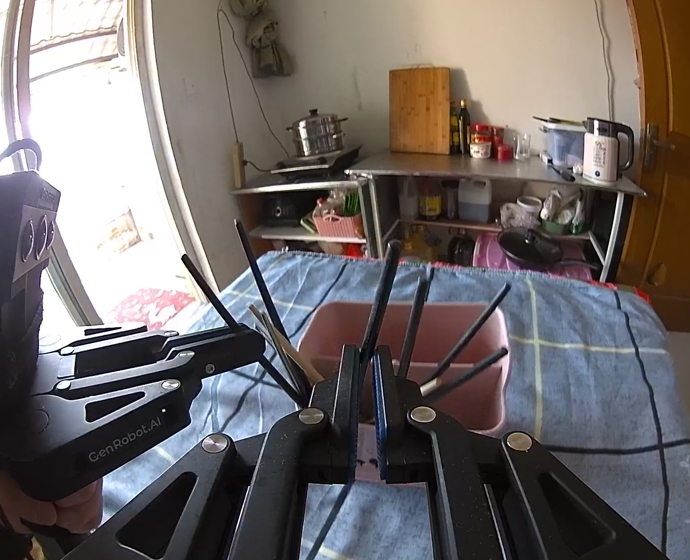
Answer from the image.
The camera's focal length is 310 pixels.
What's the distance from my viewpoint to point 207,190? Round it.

Approximately 1.4 m.

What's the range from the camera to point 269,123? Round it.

1.6 m, roughly.

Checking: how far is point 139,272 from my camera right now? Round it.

Close to 2.6 m.

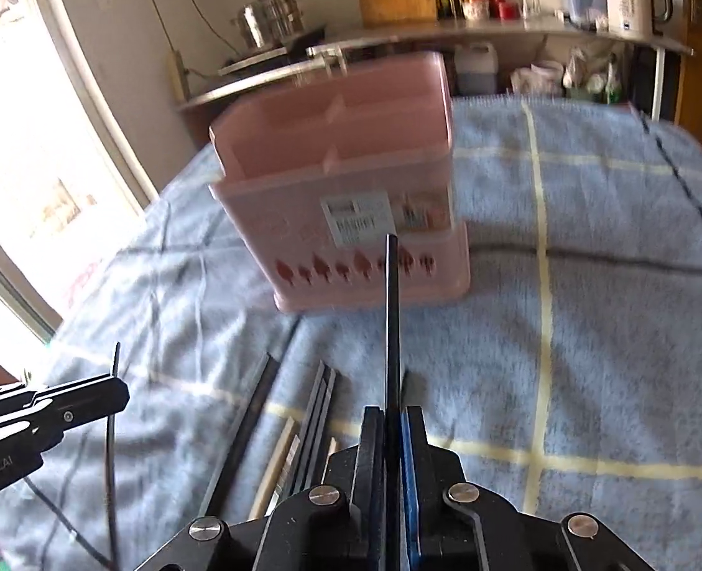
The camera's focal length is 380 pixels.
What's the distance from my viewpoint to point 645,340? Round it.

Approximately 0.2 m.

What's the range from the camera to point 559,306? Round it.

0.2 m, roughly.

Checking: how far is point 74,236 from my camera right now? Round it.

Close to 2.9 m.

